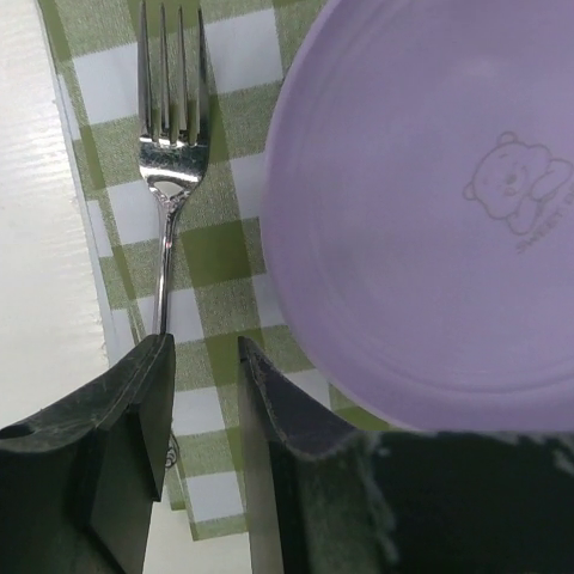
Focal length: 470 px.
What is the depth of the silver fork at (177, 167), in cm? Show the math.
Physical size ≈ 2.6 cm
Endpoints: (140, 167), (206, 167)
Size in pixels = 206 − 140 = 66 px
Distance = focal length × physical size ÷ size in pixels = 470 × 2.6 ÷ 66 = 18.5 cm
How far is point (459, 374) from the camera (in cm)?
20.0
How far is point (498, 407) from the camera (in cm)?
20.1
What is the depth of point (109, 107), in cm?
17.6
